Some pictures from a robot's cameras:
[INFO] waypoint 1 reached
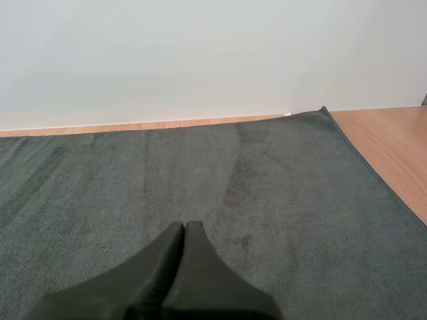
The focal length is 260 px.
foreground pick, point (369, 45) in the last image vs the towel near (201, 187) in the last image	towel near (201, 187) in the last image
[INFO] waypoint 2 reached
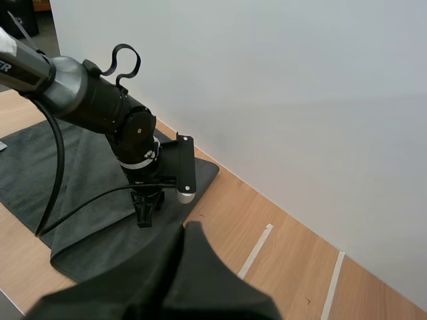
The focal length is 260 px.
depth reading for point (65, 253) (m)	0.408
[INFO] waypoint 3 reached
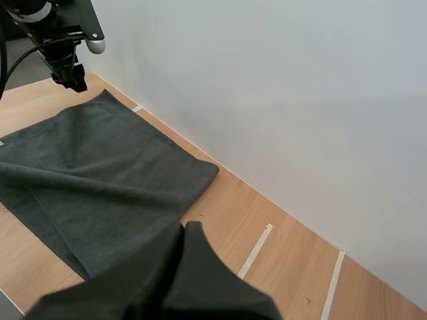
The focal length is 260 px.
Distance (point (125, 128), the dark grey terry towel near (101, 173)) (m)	0.146
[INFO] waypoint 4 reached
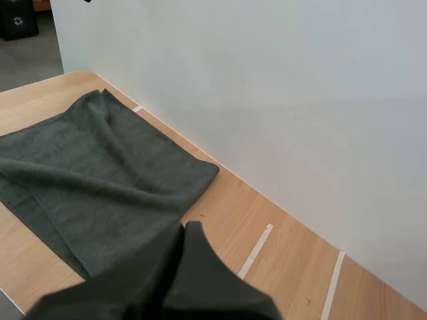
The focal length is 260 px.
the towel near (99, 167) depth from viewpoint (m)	0.529
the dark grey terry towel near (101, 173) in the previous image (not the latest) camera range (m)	0.518
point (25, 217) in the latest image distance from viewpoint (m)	0.429
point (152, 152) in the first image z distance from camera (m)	0.400
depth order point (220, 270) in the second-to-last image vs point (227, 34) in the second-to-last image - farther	point (227, 34) in the second-to-last image
